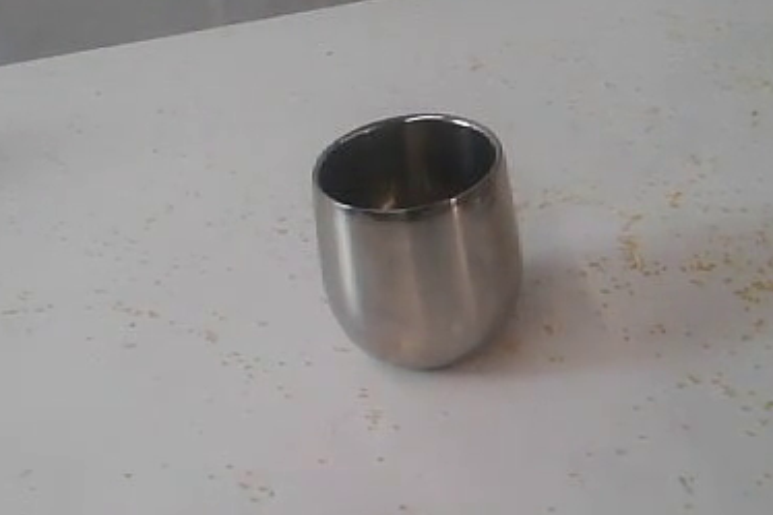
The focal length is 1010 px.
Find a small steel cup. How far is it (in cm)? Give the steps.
Location: (412, 189)
Opposite edges: (401, 116), (435, 366)
Apparent size = sqrt((435 - 401)^2 + (366 - 116)^2) = 252 px
True size: about 9.4 cm
Distance = focal length * true size / apparent size = 1010 * 9.4 / 252 = 37.7 cm
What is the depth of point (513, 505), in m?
0.317
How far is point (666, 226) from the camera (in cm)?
42.4
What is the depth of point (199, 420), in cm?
37.2
